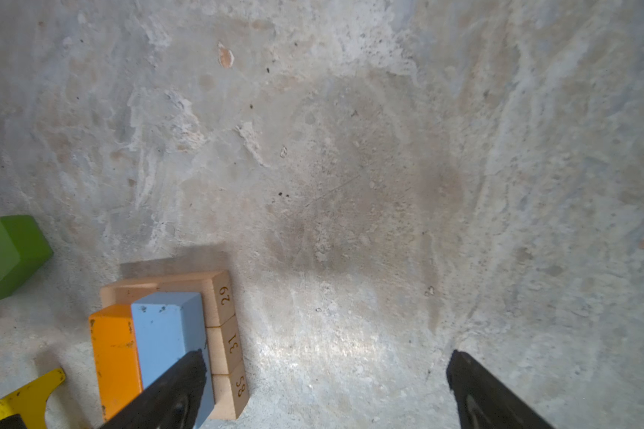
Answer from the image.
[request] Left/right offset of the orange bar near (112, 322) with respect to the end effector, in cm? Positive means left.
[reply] 10.6
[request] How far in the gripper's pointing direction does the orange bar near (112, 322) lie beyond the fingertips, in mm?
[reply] 31
